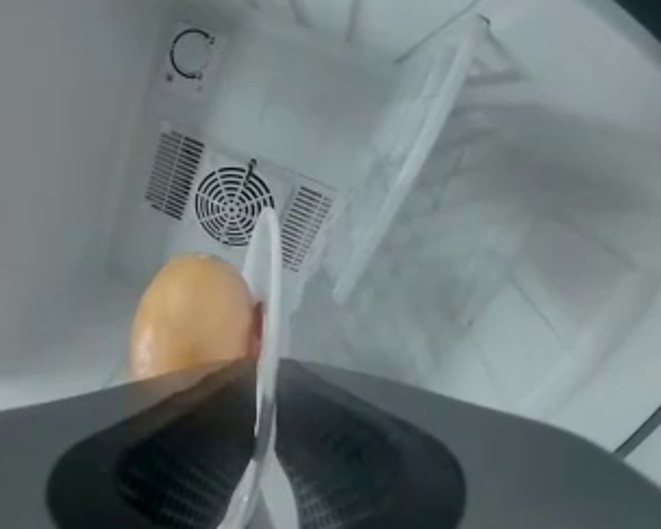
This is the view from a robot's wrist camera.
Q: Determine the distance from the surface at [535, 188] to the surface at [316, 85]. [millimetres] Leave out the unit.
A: 220
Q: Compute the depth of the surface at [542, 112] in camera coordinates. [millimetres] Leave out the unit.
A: 167
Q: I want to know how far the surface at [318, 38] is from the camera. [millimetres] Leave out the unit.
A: 227
